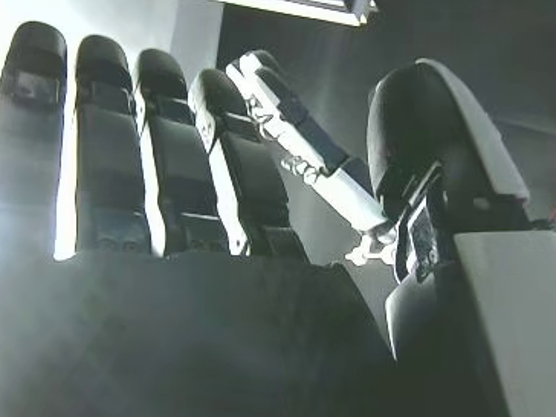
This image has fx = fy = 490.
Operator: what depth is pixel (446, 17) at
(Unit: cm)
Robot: 74.7 centimetres
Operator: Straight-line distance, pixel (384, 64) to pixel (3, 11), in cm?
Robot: 52.6 centimetres
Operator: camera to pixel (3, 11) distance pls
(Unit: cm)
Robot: 48.5 centimetres
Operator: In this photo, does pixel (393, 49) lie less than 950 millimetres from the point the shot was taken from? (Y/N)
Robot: Y
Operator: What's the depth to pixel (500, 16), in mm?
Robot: 744 millimetres
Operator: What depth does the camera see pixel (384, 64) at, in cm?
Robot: 77.0 centimetres
